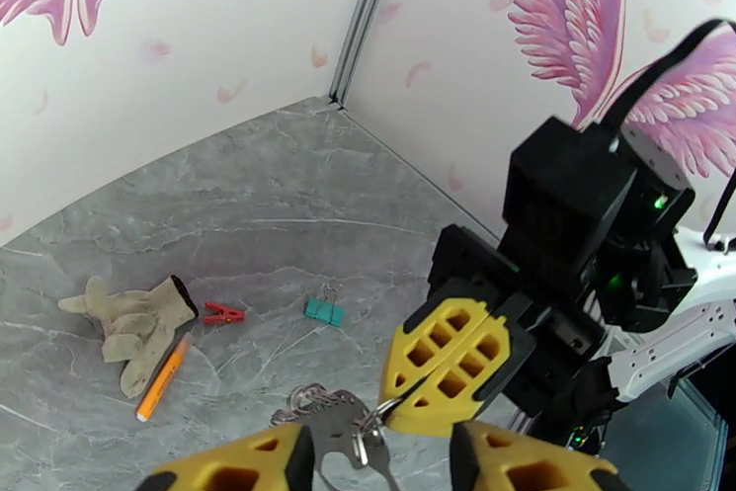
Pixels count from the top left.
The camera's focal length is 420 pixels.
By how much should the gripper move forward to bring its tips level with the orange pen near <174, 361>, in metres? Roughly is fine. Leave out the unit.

0.26

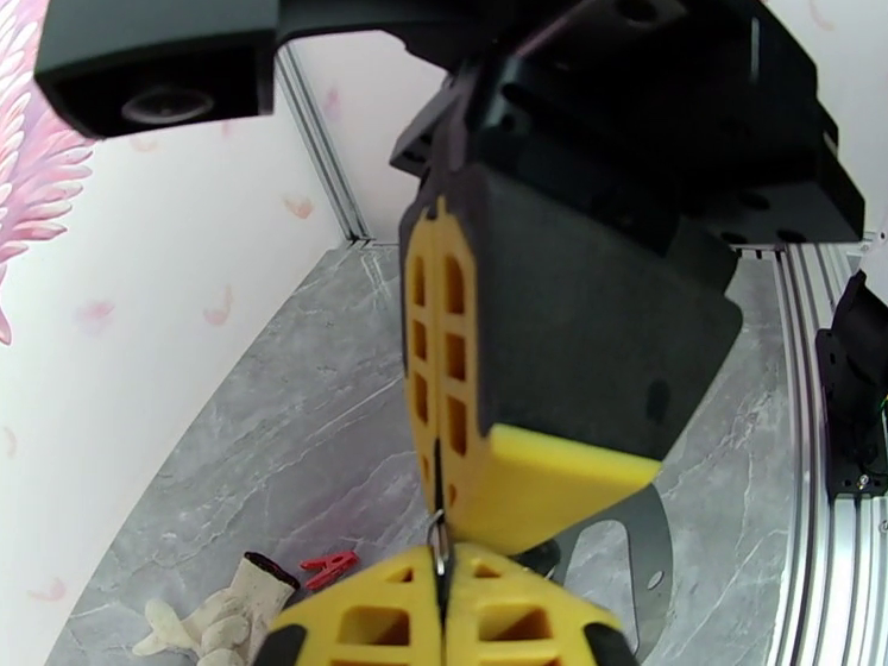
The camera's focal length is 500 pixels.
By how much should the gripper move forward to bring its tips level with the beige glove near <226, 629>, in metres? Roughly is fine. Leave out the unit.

0.11

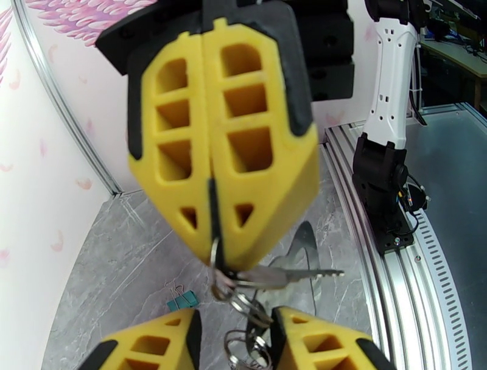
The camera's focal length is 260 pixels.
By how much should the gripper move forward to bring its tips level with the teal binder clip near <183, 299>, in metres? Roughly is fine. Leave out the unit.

0.22

